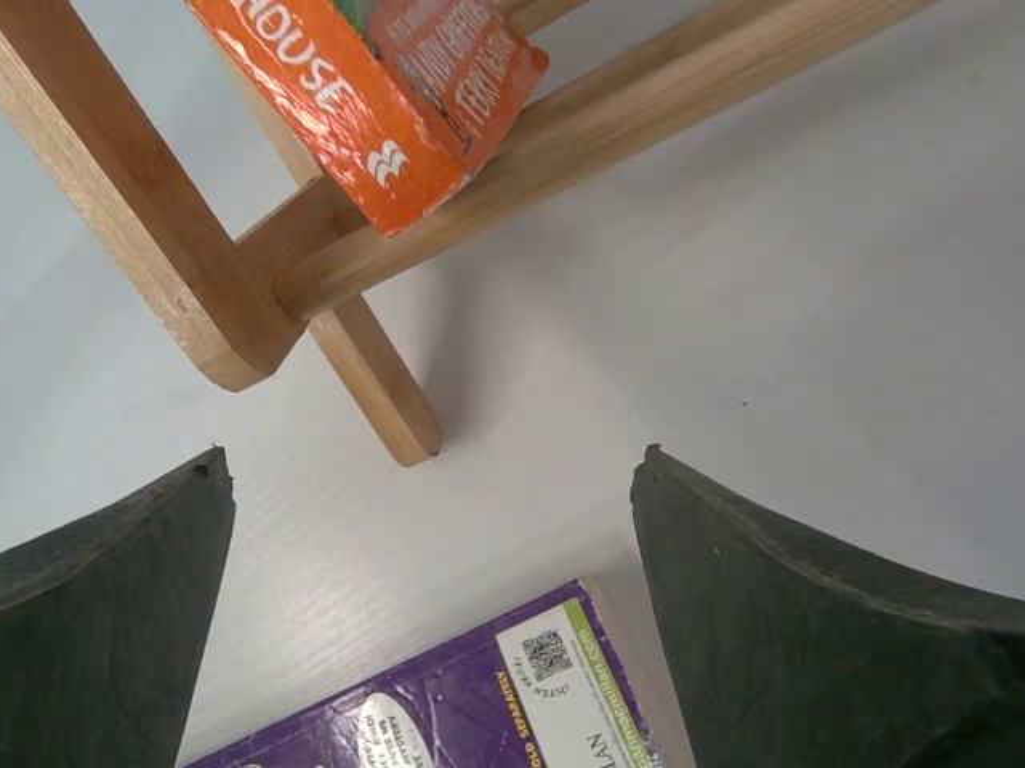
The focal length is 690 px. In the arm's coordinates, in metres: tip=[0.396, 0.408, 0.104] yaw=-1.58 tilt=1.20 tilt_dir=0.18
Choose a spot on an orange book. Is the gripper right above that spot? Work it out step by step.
Orange book: pixel (394, 79)
Spot straight below the gripper: (557, 502)
Offset right in the picture ≈ 0.009 m, after correcting for the viewing angle (in raw pixels, the point is left of the landing spot)
Offset up in the picture ≈ 0.066 m
Picture right, in the arm's axes = (cos(yaw), sin(yaw)) = (cos(-1.58), sin(-1.58)) = (-0.009, -1.000)
Picture up, in the arm's axes = (-sin(yaw), cos(yaw)) = (1.000, -0.009)
Move = offset right * picture right + offset up * picture up = 0.009 * (-0.009, -1.000) + 0.066 * (1.000, -0.009) = (0.066, -0.010) m
Target = tip + move = (0.396, 0.408) + (0.066, -0.010) = (0.462, 0.398) m
Length of the move = sqrt(0.066^2 + (-0.010)^2) = 0.067 m
Lined up (within 0.02 m)? 0.067 >= 0.02, so no
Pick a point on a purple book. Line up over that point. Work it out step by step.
Purple book: pixel (513, 700)
Spot straight below the gripper: (557, 502)
Offset right in the picture ≈ -0.009 m
Offset up in the picture ≈ -0.060 m
Picture right, in the arm's axes = (cos(yaw), sin(yaw)) = (cos(-1.58), sin(-1.58)) = (-0.009, -1.000)
Picture up, in the arm's axes = (-sin(yaw), cos(yaw)) = (1.000, -0.009)
Move = offset right * picture right + offset up * picture up = -0.009 * (-0.009, -1.000) + (-0.060) * (1.000, -0.009) = (-0.060, 0.010) m
Target = tip + move = (0.396, 0.408) + (-0.060, 0.010) = (0.336, 0.418) m
Length of the move = sqrt((-0.060)^2 + 0.010^2) = 0.061 m
Already lined up (within 0.02 m)? 0.061 >= 0.02, so no
